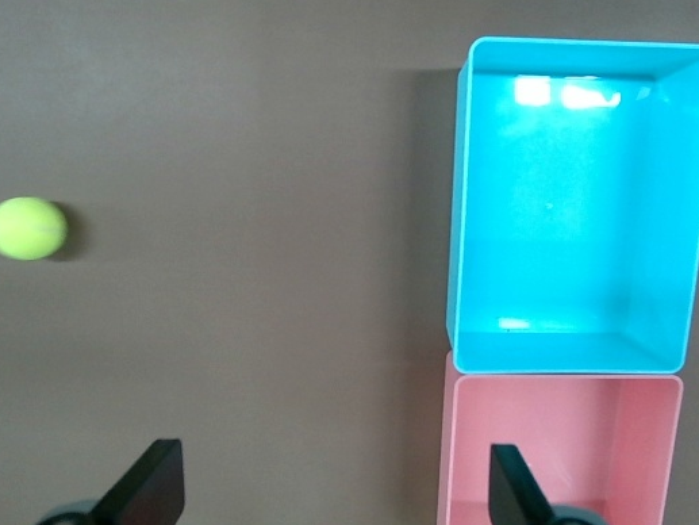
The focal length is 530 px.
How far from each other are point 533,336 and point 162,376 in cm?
44.4

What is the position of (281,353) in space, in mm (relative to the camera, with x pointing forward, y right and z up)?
(628, -80, -109)

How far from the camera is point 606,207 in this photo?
58.9 cm

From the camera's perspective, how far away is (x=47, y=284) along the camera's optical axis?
24.27 inches

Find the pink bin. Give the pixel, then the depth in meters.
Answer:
(560,466), 0.649 meters

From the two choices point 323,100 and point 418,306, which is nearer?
point 323,100

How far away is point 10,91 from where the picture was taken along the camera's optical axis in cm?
57.5

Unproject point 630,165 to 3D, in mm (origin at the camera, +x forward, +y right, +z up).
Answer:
(580, 321, 111)

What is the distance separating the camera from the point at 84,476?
66.2 cm

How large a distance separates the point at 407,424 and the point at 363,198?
28.3 cm

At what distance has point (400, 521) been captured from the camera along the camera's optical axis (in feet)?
2.201

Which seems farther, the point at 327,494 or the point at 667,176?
the point at 327,494

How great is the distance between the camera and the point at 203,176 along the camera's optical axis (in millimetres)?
589

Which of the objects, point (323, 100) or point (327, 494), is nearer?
point (323, 100)

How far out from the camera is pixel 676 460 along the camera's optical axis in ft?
2.137

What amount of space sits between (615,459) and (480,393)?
0.197 meters

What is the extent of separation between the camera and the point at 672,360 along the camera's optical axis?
0.529 metres

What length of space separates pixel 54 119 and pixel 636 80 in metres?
0.639
